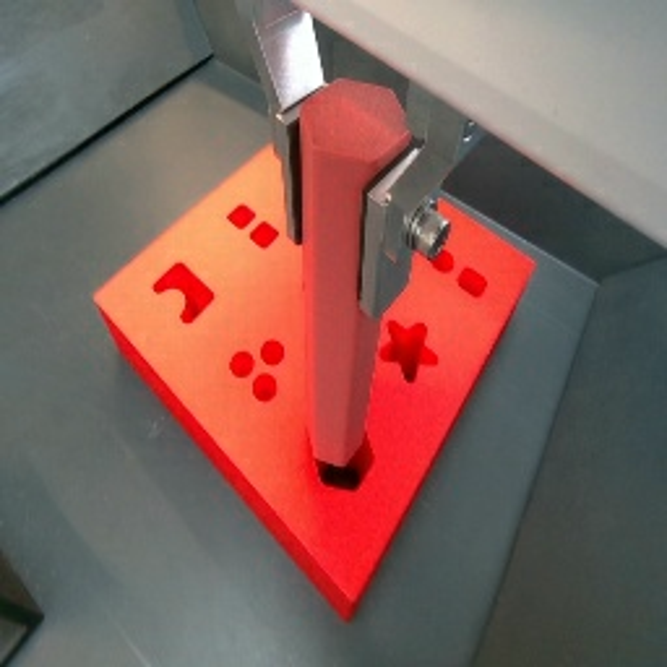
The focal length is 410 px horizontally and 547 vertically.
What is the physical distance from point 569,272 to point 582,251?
0.67 inches

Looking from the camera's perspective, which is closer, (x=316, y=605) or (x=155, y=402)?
(x=316, y=605)

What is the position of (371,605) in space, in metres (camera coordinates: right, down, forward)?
(0.027, 0.122, 0.241)

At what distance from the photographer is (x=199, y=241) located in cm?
30.5

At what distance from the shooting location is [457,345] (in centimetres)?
26.7

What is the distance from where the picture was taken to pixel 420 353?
276mm

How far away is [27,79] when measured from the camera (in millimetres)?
408

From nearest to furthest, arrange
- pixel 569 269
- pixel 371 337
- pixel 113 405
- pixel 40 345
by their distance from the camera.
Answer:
1. pixel 371 337
2. pixel 113 405
3. pixel 40 345
4. pixel 569 269

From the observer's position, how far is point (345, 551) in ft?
0.68

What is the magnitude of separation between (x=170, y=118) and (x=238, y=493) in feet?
1.15

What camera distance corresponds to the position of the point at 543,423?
29.9cm

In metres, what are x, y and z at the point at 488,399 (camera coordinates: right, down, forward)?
(0.123, 0.038, 0.306)

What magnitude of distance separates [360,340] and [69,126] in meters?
0.42

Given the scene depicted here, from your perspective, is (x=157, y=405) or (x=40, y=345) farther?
(x=40, y=345)

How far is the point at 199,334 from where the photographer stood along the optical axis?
26.6 cm

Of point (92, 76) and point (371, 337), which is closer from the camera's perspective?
point (371, 337)

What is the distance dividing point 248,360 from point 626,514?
227mm

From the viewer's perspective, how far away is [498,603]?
9.22 inches

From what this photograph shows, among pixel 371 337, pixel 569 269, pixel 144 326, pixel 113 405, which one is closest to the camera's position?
pixel 371 337

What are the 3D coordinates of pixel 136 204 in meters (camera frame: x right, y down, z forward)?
(-0.186, -0.095, 0.397)

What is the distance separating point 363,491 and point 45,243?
34.0 centimetres

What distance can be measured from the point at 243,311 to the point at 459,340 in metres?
0.14

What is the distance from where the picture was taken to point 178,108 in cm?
47.3
